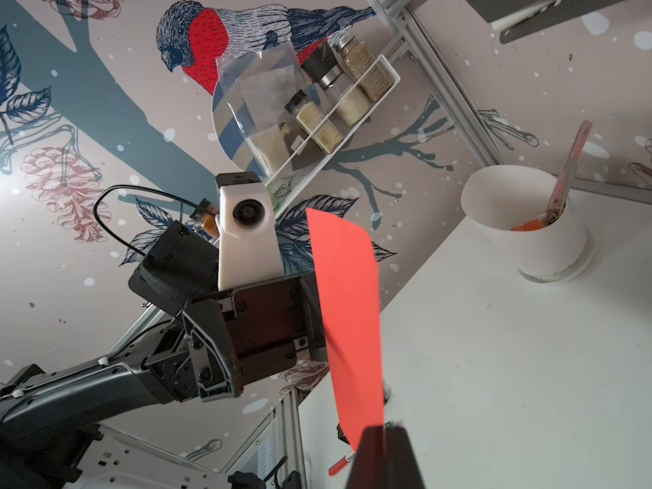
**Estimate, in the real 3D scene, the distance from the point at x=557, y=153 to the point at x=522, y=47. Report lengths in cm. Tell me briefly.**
It comes to 20.9 cm.

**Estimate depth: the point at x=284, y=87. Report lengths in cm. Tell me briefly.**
I'd say 60.9 cm.

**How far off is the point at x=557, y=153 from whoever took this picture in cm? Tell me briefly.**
The point at x=557, y=153 sits about 58.9 cm away.

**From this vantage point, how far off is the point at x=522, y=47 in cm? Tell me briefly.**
Its depth is about 49.4 cm.

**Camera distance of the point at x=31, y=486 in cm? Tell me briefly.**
That's 39.8 cm.

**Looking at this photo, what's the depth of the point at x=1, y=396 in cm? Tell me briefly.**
The depth is 39.5 cm.

